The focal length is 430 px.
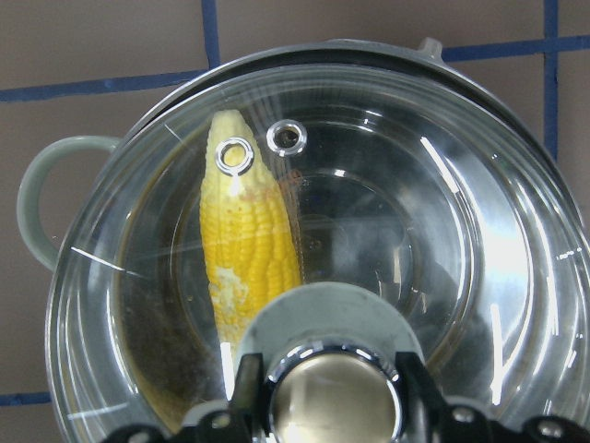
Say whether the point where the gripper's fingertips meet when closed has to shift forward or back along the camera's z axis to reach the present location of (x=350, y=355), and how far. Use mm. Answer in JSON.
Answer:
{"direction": "back", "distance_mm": 27}

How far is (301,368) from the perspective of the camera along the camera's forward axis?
0.431 feet

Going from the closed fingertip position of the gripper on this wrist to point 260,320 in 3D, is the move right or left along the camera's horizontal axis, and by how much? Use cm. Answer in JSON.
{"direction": "left", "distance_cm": 2.5}

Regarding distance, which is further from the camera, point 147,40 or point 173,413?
point 147,40

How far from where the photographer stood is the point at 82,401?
0.197 m

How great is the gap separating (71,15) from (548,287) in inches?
13.63

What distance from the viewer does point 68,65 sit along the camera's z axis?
31.0 centimetres

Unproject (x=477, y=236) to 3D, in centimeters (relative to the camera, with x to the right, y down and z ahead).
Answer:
(9.5, 0.8, 22.5)

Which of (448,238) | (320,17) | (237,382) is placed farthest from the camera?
(320,17)

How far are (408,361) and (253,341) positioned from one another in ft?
0.177

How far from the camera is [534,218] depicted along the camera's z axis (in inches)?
7.51

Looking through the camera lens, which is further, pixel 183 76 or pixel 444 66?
pixel 183 76

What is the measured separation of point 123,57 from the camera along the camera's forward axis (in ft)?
1.012

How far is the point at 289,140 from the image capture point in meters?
0.206

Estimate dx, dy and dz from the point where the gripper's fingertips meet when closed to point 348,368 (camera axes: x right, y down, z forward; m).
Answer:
(0.004, -0.012, -0.028)

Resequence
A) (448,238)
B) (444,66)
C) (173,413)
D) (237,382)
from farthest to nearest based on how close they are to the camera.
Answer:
1. (448,238)
2. (173,413)
3. (444,66)
4. (237,382)

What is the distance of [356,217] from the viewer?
10.04 inches

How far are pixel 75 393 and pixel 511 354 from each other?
0.685 feet

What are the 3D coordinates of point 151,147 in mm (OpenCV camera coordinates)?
(-64, -33, 189)

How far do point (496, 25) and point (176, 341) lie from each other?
0.975 ft

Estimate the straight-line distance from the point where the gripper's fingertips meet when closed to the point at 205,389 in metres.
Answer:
0.098

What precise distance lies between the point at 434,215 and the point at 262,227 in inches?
4.07

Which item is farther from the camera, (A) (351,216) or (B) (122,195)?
(A) (351,216)

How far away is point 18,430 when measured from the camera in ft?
1.149

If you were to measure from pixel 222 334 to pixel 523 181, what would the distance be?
0.162m

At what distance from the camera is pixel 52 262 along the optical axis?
206 millimetres

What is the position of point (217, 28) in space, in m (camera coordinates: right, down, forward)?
(-0.057, -0.137, 0.305)
